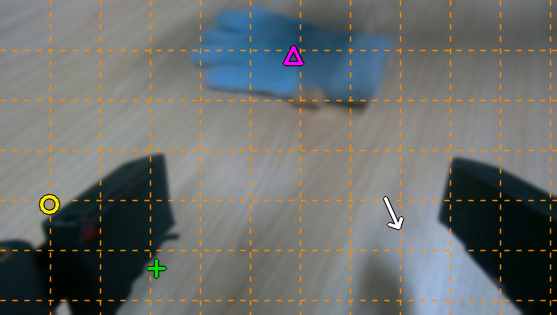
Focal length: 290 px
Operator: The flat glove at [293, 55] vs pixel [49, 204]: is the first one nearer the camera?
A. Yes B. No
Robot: B
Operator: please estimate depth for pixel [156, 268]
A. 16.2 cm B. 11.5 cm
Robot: B
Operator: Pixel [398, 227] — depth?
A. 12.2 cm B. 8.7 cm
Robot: A
